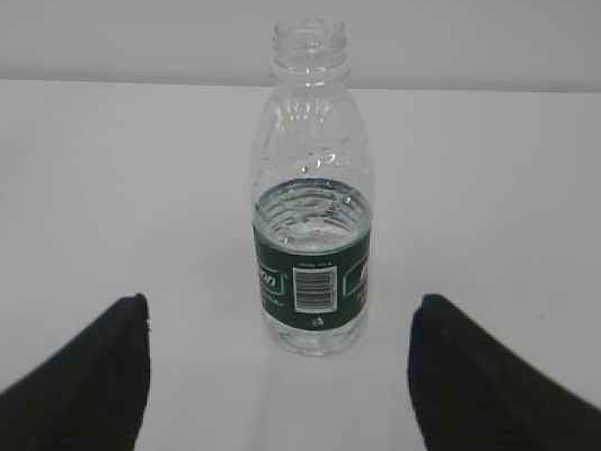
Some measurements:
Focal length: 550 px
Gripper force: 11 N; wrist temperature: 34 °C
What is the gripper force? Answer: 11 N
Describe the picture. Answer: A clear plastic bottle with a dark green label and no cap stands on a plain pale surface, with two dark gripper fingers in the foreground.
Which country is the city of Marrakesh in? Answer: Morocco
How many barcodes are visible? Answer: There is one barcode visible.
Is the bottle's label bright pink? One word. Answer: No
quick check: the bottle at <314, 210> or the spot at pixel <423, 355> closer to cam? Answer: the spot at pixel <423, 355>
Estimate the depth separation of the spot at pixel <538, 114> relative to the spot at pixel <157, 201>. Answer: 8 cm
